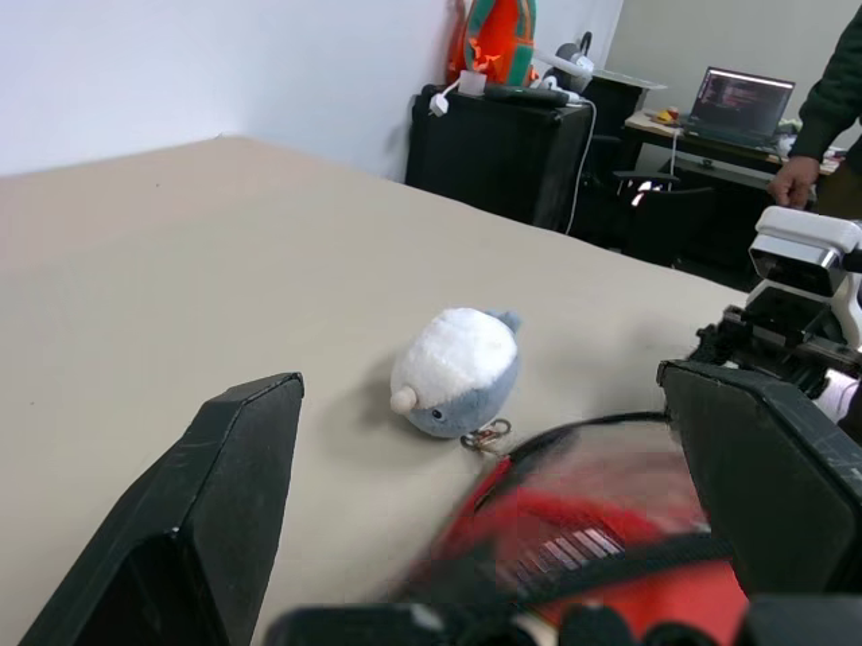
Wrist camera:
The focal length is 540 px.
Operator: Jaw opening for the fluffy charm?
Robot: 6.7 cm
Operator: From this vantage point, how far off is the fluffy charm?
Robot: 27.8 cm
